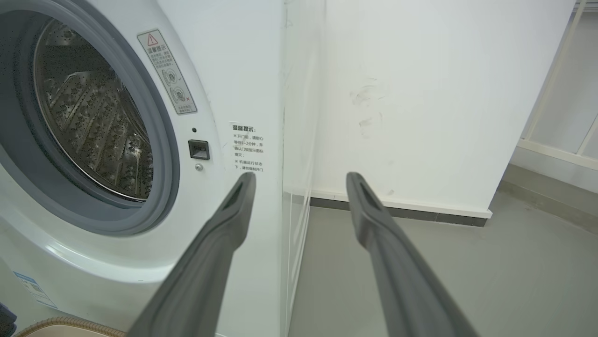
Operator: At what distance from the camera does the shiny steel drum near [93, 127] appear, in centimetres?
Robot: 58.0
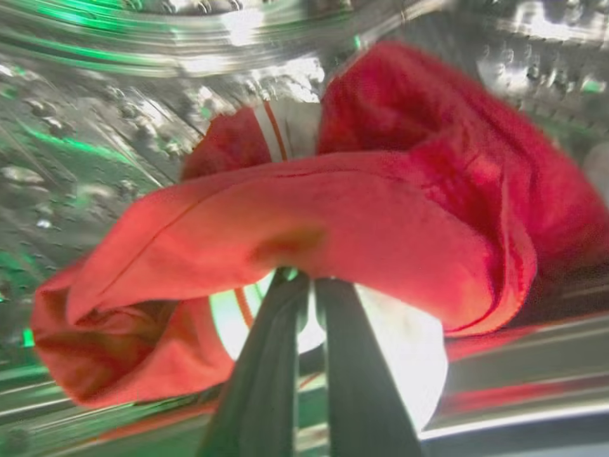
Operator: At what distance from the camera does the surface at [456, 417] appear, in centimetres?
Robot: 10.7
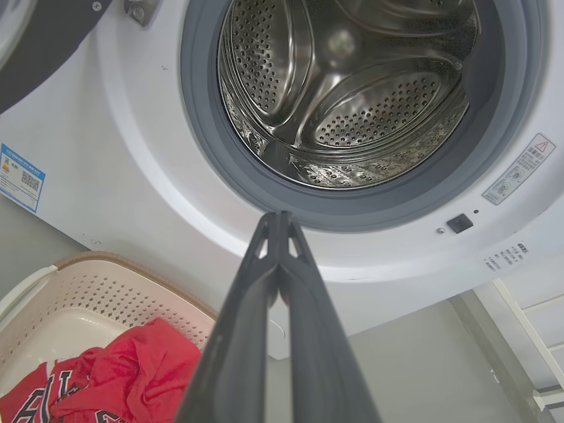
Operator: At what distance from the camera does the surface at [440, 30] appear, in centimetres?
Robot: 54.9
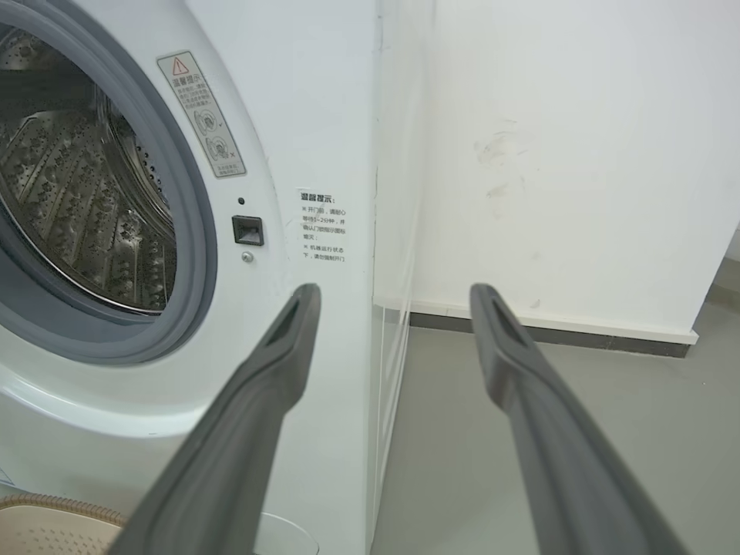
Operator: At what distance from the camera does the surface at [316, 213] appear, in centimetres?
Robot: 25.5
